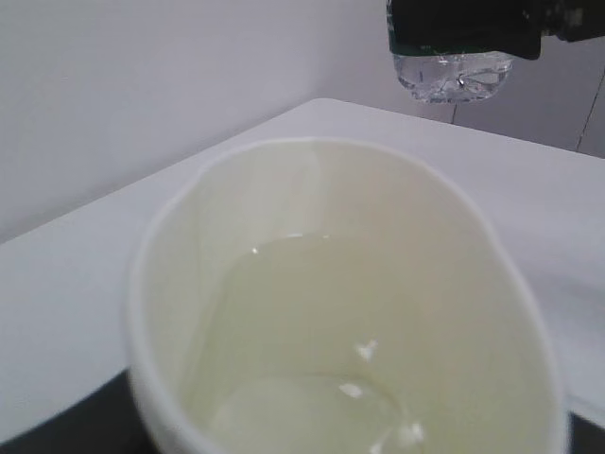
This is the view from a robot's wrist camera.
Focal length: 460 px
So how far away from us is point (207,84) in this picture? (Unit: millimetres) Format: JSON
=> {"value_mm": 542}
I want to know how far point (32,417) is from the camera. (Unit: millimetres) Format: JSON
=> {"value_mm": 270}
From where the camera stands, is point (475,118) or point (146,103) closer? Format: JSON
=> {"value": "point (146,103)"}
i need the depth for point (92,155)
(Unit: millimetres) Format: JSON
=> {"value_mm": 447}
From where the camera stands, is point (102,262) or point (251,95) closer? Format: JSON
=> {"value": "point (102,262)"}
